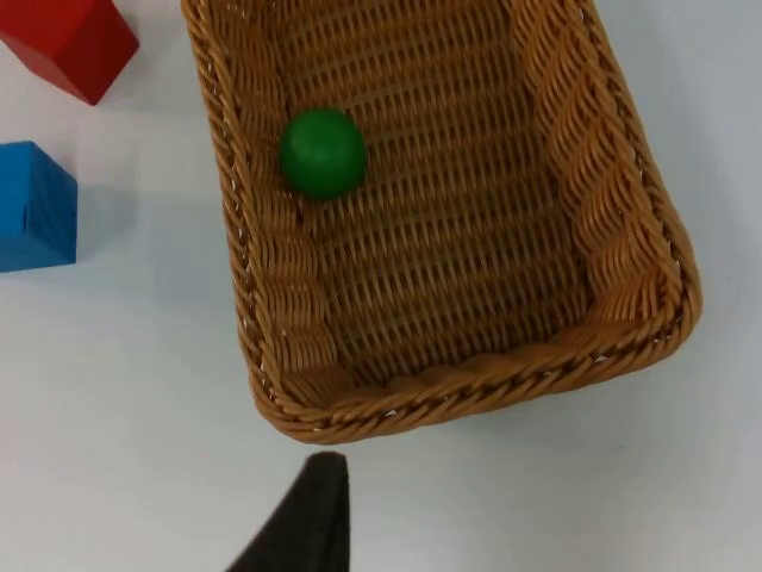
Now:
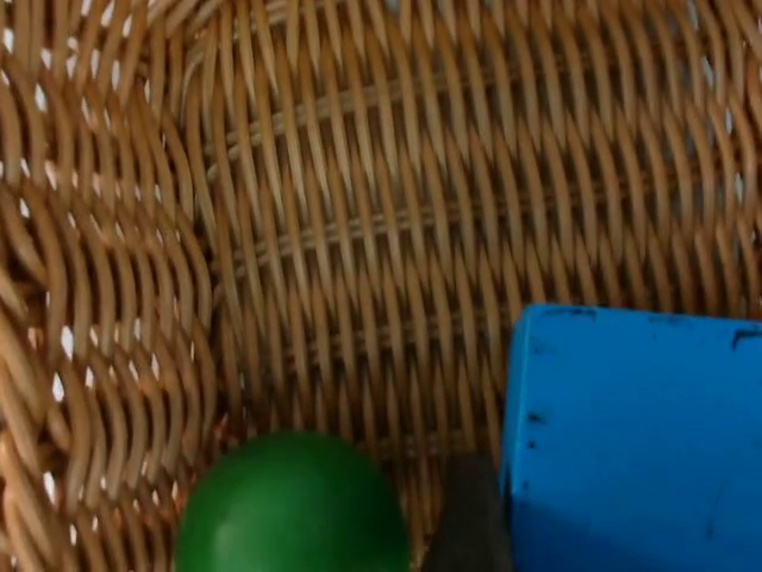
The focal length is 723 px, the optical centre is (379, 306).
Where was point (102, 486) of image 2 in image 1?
[250, 119]
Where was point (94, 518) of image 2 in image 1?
[248, 126]
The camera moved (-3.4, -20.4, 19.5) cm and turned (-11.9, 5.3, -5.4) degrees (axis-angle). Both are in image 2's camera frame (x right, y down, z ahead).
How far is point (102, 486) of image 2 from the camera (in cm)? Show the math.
In image 1: (250, 119)
Lens distortion: small
With the camera's turn undone = (250, 119) rotated by (11.9, -5.3, 5.4) degrees = (193, -75)
Disparity in y = -75 − 486 = -561 px
Pixels from centre = -75 − 306 = -381 px
Depth = (focal length × move down − pixels from centre × move ahead) ÷ disparity = (723 × (-20.4) − (-381) × 19.5) ÷ (-561) = (-14749.2 − (-7429.5)) ÷ (-561) = -7319.7 ÷ (-561) = 13.0 cm
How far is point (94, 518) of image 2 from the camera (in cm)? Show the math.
In image 1: (248, 126)
Lens distortion: small
With the camera's turn undone = (248, 126) rotated by (11.9, -5.3, 5.4) degrees = (191, -67)
Disparity in y = -67 − 518 = -585 px
Pixels from centre = -67 − 306 = -373 px
Depth = (focal length × move down − pixels from centre × move ahead) ÷ disparity = (723 × (-20.4) − (-373) × 19.5) ÷ (-585) = (-14749.2 − (-7273.5)) ÷ (-585) = -7475.7 ÷ (-585) = 12.8 cm
